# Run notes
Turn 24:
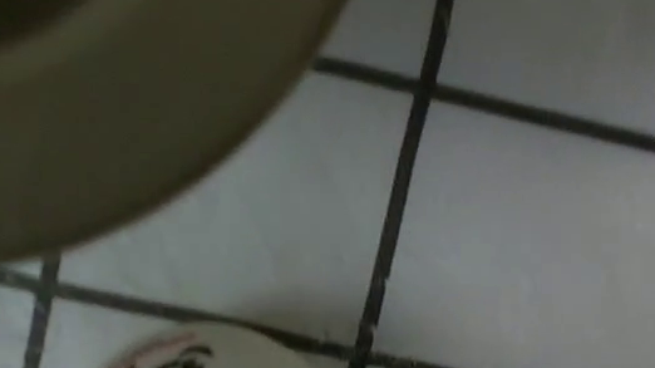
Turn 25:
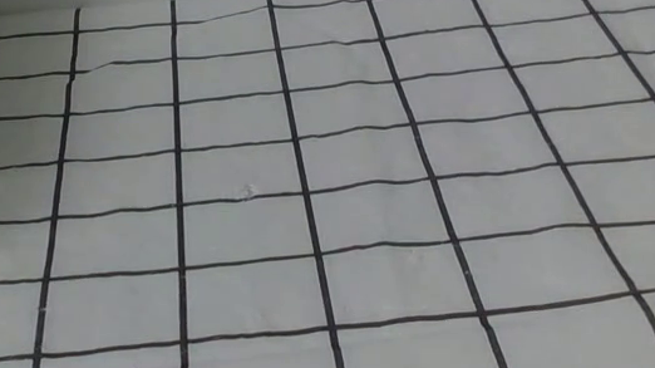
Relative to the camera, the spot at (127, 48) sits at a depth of 21.5 in.
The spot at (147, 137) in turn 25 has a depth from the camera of 18.7 in.
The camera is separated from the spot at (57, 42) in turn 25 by 21.9 in.
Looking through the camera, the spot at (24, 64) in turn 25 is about 21.3 in away.
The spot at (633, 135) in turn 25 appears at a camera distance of 17.9 in.
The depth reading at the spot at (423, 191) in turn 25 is 16.9 in.
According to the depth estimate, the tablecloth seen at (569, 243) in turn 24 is 6.9 in from the camera.
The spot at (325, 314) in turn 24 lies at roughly 6.7 in from the camera.
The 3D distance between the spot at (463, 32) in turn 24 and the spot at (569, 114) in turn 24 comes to 0.8 in.
